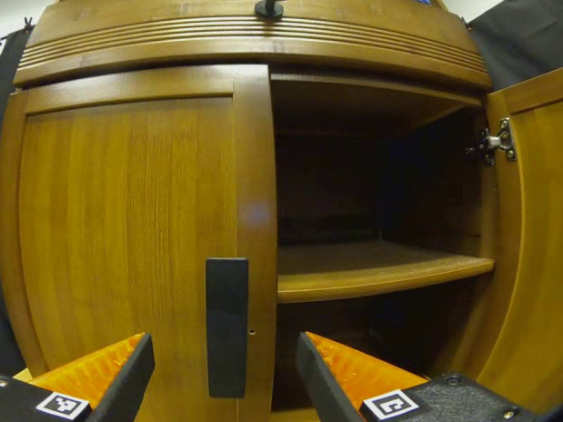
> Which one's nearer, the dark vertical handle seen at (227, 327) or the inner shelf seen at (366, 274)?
The dark vertical handle.
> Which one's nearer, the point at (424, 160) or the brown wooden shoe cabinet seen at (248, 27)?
The brown wooden shoe cabinet seen at (248, 27).
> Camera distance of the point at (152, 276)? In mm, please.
217 millimeters.
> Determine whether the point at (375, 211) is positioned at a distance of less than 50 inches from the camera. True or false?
True.
